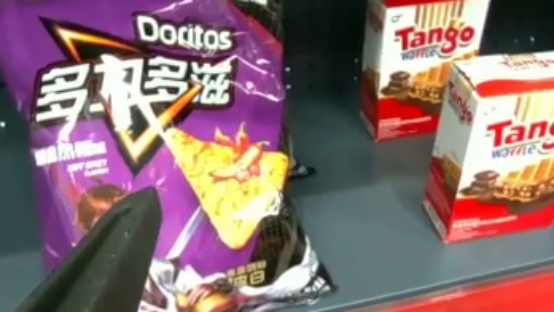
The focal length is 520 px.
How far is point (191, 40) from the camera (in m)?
0.334
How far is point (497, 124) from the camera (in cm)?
34.5
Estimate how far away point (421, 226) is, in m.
0.440
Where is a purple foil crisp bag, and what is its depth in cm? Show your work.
Position in the image: (144, 66)
Endpoints: (34, 173), (283, 128)
Apparent span = sqrt((283 - 34)^2 + (173 - 128)^2) = 253 px
Physical span ≈ 15.4 cm
Distance = focal length * physical span / apparent span = 520 * 15.4 / 253 = 31.7 cm
